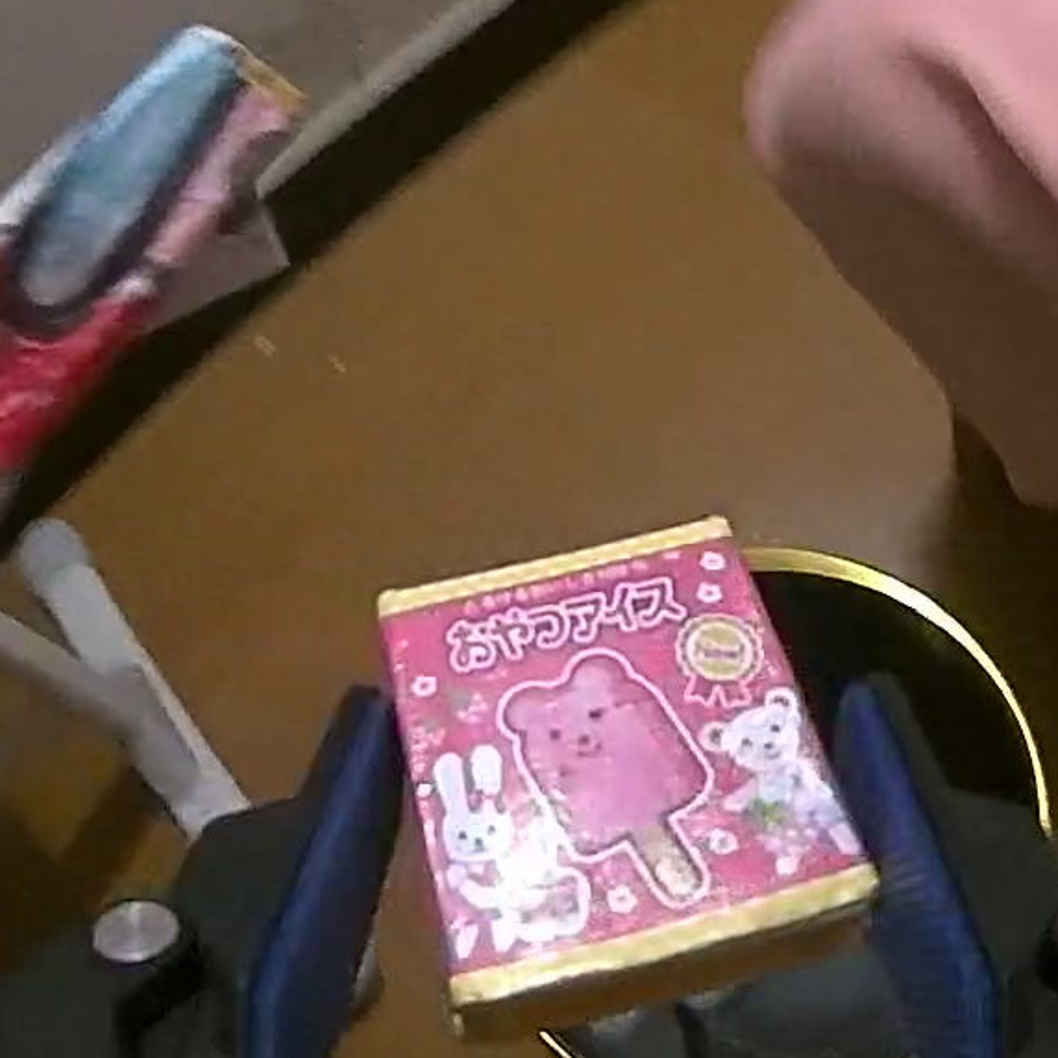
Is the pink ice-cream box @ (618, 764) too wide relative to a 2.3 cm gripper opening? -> Yes.
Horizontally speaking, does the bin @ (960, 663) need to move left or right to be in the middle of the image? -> Left.
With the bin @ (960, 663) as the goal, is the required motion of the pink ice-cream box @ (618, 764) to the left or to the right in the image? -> Right.
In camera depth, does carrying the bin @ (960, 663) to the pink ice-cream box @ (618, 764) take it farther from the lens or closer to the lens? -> Closer.
